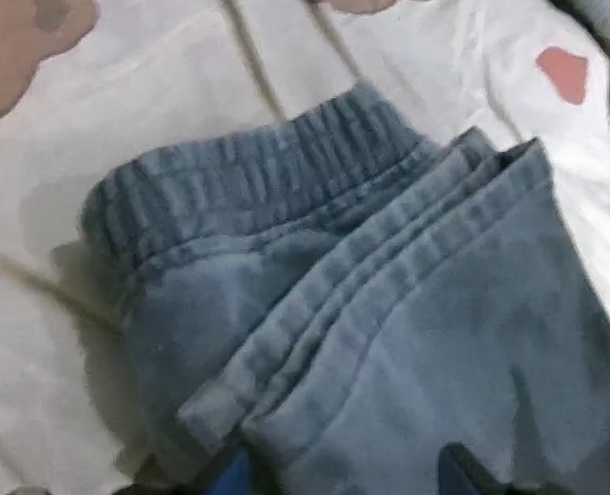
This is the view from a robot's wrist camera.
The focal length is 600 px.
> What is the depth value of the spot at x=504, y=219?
In this image, the depth of the spot at x=504, y=219 is roughly 24 centimetres.
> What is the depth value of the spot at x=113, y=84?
In this image, the depth of the spot at x=113, y=84 is roughly 28 centimetres.
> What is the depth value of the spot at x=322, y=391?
In this image, the depth of the spot at x=322, y=391 is roughly 18 centimetres.
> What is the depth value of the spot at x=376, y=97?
In this image, the depth of the spot at x=376, y=97 is roughly 25 centimetres.
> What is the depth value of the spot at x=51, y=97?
In this image, the depth of the spot at x=51, y=97 is roughly 26 centimetres.
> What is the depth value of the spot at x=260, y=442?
In this image, the depth of the spot at x=260, y=442 is roughly 16 centimetres.
